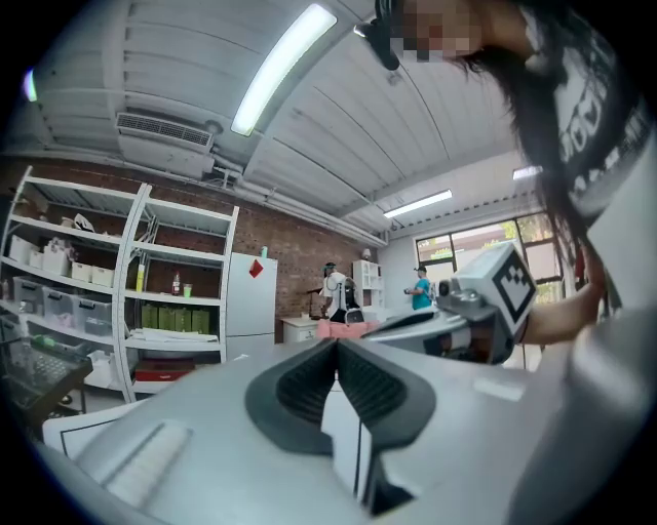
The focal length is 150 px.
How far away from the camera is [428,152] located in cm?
168.0

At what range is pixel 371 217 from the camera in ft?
11.91

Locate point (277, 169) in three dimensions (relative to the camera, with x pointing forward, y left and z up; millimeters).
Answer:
(2084, 834, 1407)

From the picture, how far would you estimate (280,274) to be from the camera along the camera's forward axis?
2.46 metres

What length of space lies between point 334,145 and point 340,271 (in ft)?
7.99

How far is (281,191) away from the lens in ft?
8.48

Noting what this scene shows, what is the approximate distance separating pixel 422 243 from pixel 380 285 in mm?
1720

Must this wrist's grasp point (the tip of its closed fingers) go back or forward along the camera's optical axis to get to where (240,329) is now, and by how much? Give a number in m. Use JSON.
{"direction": "forward", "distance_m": 1.266}

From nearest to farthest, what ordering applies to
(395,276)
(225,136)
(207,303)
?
(207,303) < (225,136) < (395,276)

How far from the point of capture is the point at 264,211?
2411mm

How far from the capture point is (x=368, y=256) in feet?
13.04

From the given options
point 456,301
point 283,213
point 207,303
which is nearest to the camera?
point 456,301

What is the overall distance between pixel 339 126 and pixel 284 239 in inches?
74.11

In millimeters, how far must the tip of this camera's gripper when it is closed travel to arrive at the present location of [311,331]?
2142

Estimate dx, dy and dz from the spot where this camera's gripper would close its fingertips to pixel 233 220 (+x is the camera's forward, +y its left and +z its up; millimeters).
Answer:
(1353, 1064, 490)

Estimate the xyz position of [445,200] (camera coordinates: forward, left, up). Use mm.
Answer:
(2763, -2406, 1316)

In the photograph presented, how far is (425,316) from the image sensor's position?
0.540 ft

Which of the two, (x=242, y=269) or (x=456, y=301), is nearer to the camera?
(x=456, y=301)

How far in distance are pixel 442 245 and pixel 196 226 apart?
5.08 meters

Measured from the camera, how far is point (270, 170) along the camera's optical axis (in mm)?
2092

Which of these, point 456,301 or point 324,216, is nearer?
point 456,301

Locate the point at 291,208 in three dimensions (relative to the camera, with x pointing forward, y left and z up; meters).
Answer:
(2.460, 0.691, 0.889)

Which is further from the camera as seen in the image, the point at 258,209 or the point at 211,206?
the point at 258,209

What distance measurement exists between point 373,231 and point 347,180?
228.0cm

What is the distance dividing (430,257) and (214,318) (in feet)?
15.57

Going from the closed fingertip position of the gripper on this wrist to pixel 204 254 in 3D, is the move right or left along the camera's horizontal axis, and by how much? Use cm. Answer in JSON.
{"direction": "left", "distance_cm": 122.0}

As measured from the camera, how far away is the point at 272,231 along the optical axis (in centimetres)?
246.9
